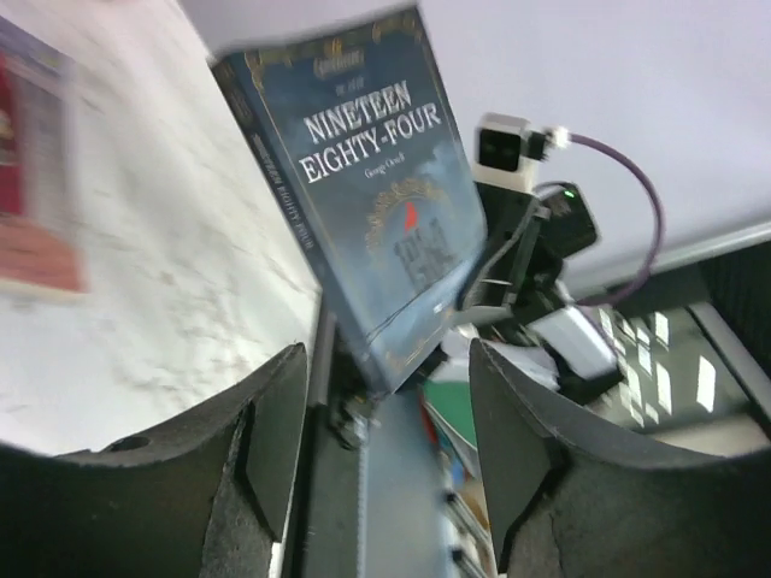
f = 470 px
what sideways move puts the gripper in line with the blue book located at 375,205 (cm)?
Left 0.8 cm.
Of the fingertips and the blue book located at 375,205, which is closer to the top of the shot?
The blue book located at 375,205.
